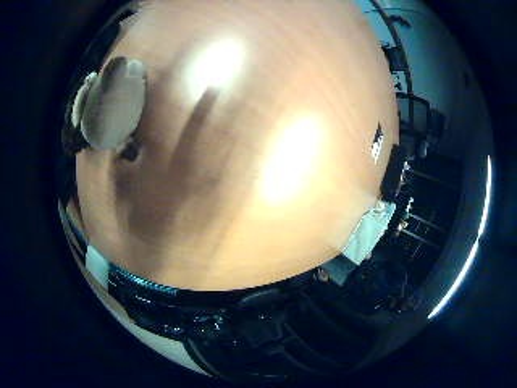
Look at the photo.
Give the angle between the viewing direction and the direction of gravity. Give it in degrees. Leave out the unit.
37

